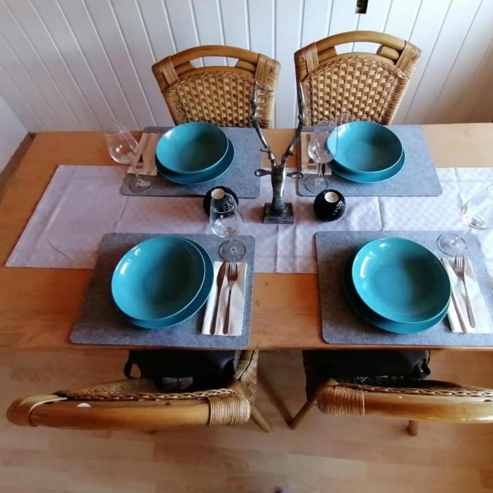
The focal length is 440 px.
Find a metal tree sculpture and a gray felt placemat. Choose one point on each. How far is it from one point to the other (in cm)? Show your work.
Metal tree sculpture: at (277, 169), depth ≈ 101.2 cm
Gray felt placemat: at (367, 333), depth ≈ 93.1 cm
Gap in the image plane ≈ 40.6 cm
Depth gap = 101.2 - 93.1 = 8.1 cm
Distance = sqrt(gap in the image plane^2 + depth gap^2) = sqrt(40.6^2 + 8.1^2) = 41.4 cm
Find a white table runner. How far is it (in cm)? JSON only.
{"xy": [275, 244], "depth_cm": 106.2}
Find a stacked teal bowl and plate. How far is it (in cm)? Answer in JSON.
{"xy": [397, 285], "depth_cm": 98.9}
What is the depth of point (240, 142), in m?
1.28
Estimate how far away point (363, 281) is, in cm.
98.6
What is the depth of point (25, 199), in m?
1.18
